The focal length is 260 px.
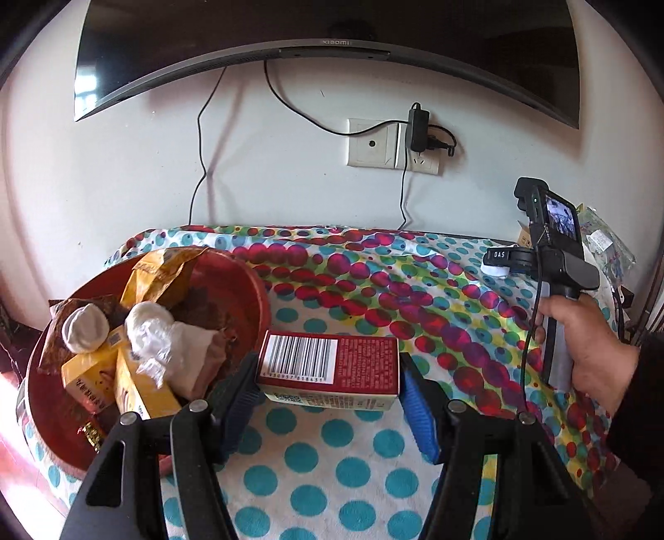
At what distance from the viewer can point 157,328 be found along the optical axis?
153mm

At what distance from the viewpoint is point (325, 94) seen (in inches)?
13.16

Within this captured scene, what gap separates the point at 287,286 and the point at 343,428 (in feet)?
0.632

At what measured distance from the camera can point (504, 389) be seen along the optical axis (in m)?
0.195

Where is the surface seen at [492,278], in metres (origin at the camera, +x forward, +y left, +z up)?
(0.350, -0.264, 0.013)

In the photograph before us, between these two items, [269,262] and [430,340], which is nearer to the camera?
[430,340]

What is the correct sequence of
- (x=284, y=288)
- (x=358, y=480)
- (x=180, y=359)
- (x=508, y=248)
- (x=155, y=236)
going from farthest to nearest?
(x=155, y=236)
(x=284, y=288)
(x=508, y=248)
(x=180, y=359)
(x=358, y=480)

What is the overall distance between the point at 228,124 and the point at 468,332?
0.484m

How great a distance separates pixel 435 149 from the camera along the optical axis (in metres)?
0.379

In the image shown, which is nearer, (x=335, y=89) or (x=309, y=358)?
(x=309, y=358)

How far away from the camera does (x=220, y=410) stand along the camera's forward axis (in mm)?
72

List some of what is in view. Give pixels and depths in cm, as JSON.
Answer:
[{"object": "red bowl", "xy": [257, 291], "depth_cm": 24.9}, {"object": "spotty cloth", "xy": [332, 457], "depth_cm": 15.8}, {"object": "red box", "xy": [328, 359], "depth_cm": 10.6}]

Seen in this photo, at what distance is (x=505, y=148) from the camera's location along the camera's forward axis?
14.42 inches

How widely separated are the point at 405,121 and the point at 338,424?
0.447 meters

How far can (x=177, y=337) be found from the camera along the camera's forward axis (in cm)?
16.0

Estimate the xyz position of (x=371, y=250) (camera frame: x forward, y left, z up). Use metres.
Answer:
(0.404, -0.070, 0.059)

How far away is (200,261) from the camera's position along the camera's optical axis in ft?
1.069

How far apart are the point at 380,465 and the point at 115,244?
0.710 m
